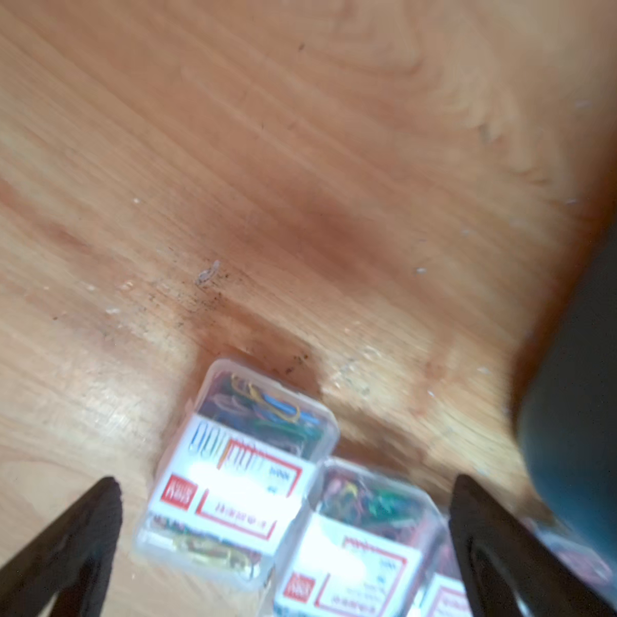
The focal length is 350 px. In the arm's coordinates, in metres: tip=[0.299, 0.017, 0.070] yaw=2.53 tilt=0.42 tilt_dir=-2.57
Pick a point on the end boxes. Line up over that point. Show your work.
End boxes: pixel (240, 470)
Spot straight below the gripper: (273, 449)
Error right in the image ≈ -0.011 m
Error up in the image ≈ -0.007 m
Image right, in the arm's axes = (cos(yaw), sin(yaw)) = (cos(2.53), sin(2.53)) = (-0.819, 0.574)
Image up, in the arm's axes = (-sin(yaw), cos(yaw)) = (-0.574, -0.819)
Move = error right × image right + error up × image up = -0.011 × (-0.819, 0.574) + (-0.007) × (-0.574, -0.819) = (0.013, -0.001) m
New position = tip + move = (0.299, 0.017) + (0.013, -0.001) = (0.312, 0.016) m
Length of the move = √(0.013² + (-0.001)²) = 0.013 m
Already lined up (within 0.02 m)? 0.013 < 0.02, so yes
